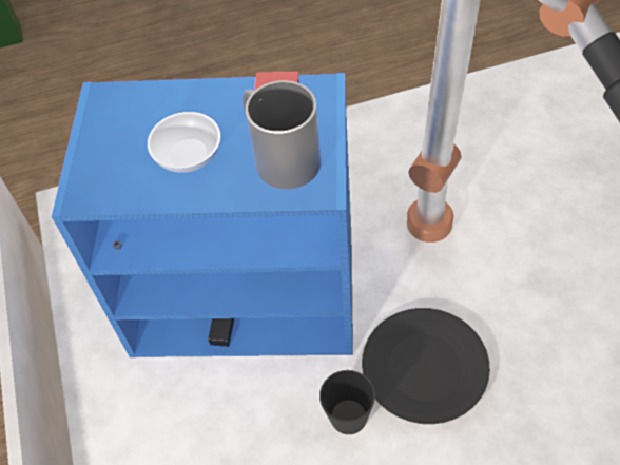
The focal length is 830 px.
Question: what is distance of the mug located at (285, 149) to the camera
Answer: The camera is 3.4 ft from the mug located at (285, 149).

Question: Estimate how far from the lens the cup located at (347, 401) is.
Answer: About 4.5 ft from the camera.

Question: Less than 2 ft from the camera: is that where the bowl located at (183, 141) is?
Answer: no

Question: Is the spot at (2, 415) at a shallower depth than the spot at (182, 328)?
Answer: no

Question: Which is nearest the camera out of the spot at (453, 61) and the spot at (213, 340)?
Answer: That's the spot at (453, 61).

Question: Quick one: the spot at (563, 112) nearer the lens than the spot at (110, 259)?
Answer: no

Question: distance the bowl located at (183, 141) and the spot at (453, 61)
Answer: About 1.3 ft, straight-line.

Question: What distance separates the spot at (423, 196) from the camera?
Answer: Roughly 4.8 ft from the viewpoint.

